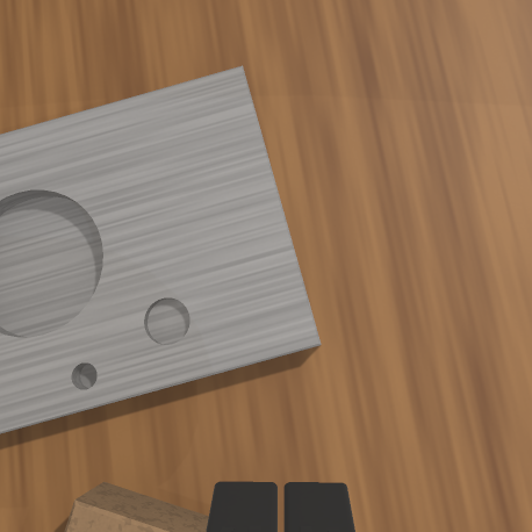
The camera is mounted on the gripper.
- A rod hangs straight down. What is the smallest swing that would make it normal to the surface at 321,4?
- ~0°
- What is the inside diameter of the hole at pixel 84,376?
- ~0.7 cm
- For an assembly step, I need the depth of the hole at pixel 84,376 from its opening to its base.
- ~0.6 cm
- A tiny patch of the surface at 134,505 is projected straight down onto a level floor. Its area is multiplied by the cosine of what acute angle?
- ~90°
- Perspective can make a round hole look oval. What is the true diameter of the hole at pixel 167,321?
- ~1.3 cm
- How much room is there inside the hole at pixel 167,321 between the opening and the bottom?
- ~0.3 cm
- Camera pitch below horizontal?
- ~81°
